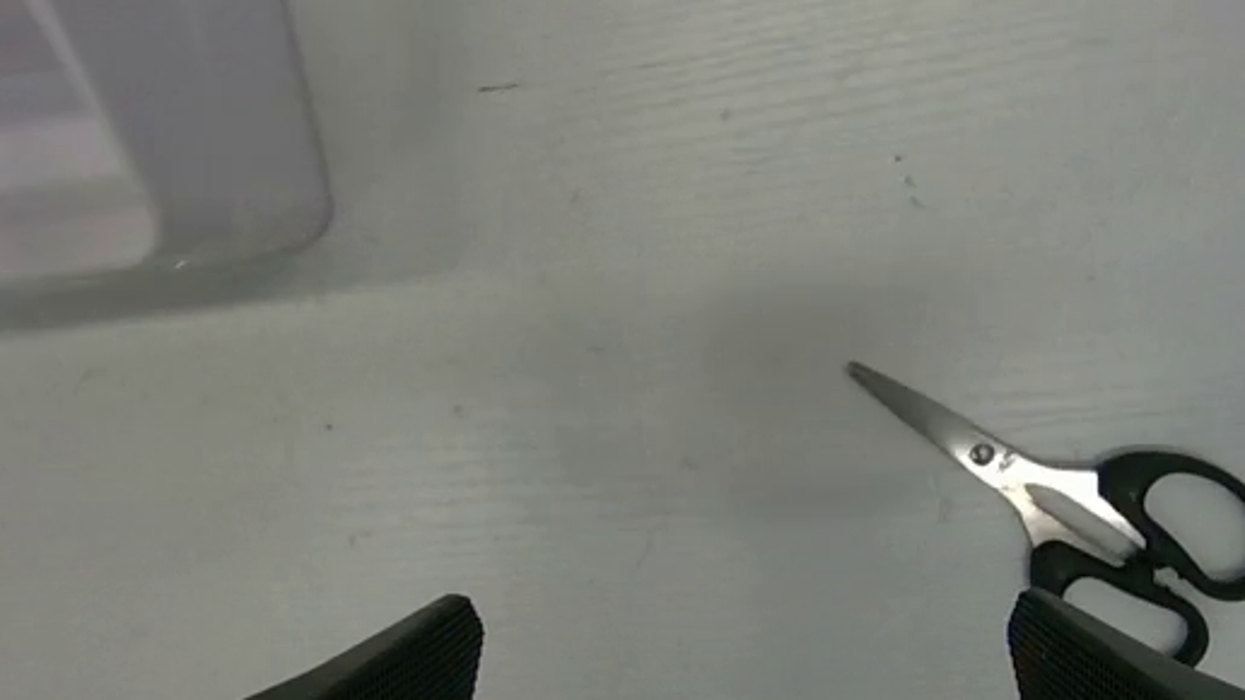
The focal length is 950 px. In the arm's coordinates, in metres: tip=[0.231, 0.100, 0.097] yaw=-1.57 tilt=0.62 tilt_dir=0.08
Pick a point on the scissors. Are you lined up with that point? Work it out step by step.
Scissors: pixel (1111, 488)
Where the gripper would land if lowered straight down: (769, 456)
Offset right in the picture ≈ 0.084 m
Offset up in the picture ≈ -0.007 m
Picture right, in the arm's axes = (cos(yaw), sin(yaw)) = (cos(-1.57), sin(-1.57)) = (0.001, -1.000)
Picture up, in the arm's axes = (-sin(yaw), cos(yaw)) = (1.000, 0.001)
Move = offset right × picture right + offset up × picture up = 0.084 × (0.001, -1.000) + (-0.007) × (1.000, 0.001) = (-0.007, -0.084) m
Target = tip + move = (0.231, 0.100) + (-0.007, -0.084) = (0.224, 0.016) m
Distance to move = √((-0.007)² + (-0.084)²) = 0.084 m
Lined up (within 0.02 m)? 0.084 ≥ 0.02, so no
